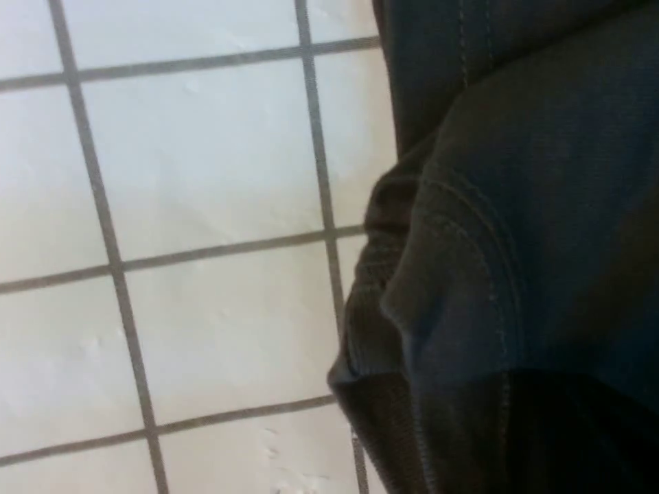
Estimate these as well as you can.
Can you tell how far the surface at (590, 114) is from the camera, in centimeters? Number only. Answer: 11.1
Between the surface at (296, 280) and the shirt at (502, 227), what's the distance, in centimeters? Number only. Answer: 5.0
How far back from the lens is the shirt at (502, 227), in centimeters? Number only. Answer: 10.6
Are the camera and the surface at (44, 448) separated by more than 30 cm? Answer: no
